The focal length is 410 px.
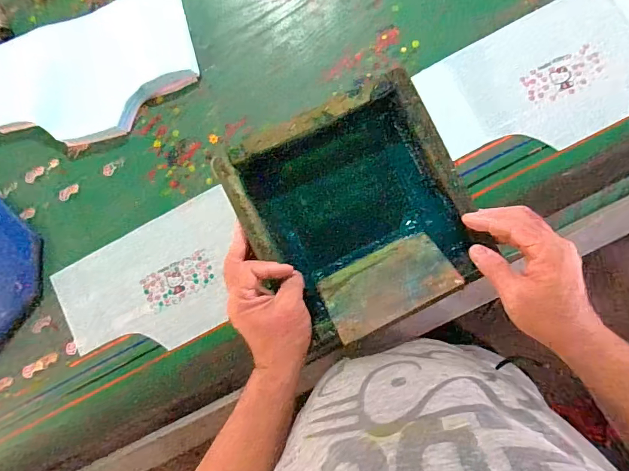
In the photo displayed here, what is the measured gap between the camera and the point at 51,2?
0.60m

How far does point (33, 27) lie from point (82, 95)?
14.7 centimetres

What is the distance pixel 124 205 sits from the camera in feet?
1.86

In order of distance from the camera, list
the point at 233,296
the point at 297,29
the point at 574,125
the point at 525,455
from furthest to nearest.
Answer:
the point at 297,29 → the point at 574,125 → the point at 233,296 → the point at 525,455

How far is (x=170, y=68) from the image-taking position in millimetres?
558

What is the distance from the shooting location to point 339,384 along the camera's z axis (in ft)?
1.34

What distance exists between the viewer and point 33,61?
55.7 cm

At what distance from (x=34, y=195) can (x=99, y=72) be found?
202mm

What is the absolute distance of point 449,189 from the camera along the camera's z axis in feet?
1.51

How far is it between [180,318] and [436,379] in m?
0.34

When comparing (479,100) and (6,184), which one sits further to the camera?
(6,184)

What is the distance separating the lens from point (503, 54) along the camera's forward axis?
509 millimetres

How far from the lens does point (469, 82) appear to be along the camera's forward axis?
1.683 ft

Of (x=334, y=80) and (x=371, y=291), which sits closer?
(x=371, y=291)

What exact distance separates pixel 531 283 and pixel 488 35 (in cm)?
33.5

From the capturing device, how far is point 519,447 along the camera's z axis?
0.28 m

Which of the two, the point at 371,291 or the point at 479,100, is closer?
the point at 371,291

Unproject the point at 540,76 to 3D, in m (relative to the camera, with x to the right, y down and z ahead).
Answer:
(0.280, -0.198, 0.503)

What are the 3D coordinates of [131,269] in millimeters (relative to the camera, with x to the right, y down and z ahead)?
(-254, 48, 561)

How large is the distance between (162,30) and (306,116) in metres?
0.27

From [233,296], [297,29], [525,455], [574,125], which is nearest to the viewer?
[525,455]

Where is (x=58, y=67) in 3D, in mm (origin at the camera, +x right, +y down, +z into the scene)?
(-352, -230, 557)

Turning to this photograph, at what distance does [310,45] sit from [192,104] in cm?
18.2
